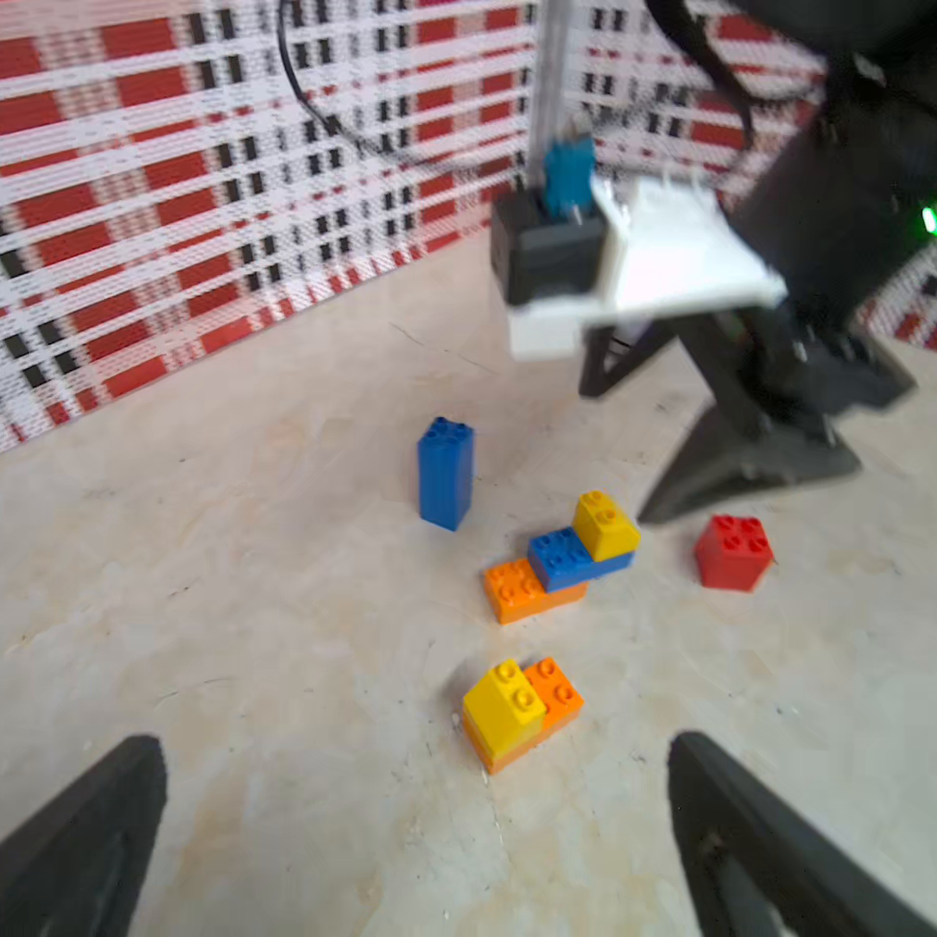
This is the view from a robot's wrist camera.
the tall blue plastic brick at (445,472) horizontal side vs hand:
right
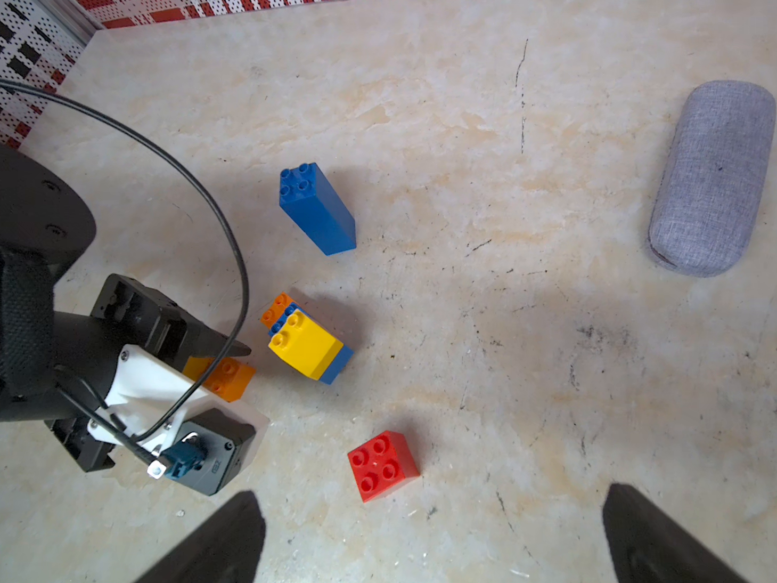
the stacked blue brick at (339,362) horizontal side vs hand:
left
